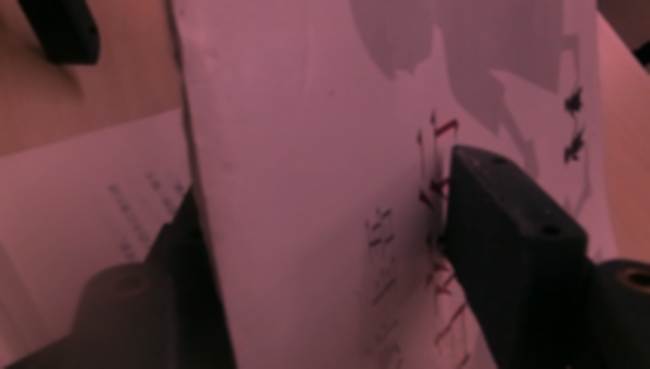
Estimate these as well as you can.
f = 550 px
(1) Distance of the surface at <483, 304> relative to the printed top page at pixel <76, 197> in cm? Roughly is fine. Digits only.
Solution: 13
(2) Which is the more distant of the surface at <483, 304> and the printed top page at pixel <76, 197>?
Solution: printed top page at pixel <76, 197>
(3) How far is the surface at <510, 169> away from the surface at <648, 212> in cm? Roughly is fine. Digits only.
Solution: 30
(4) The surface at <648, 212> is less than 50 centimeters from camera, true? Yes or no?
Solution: Yes.
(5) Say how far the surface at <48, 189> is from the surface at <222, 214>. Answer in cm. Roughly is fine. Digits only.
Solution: 12
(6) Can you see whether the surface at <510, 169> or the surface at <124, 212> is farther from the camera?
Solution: surface at <124, 212>
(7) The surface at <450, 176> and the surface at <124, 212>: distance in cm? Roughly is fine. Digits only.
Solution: 11
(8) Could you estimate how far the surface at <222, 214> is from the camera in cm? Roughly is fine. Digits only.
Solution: 7
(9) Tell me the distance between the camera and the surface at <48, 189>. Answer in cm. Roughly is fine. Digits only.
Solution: 16
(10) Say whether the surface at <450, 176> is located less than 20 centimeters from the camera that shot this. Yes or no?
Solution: Yes.
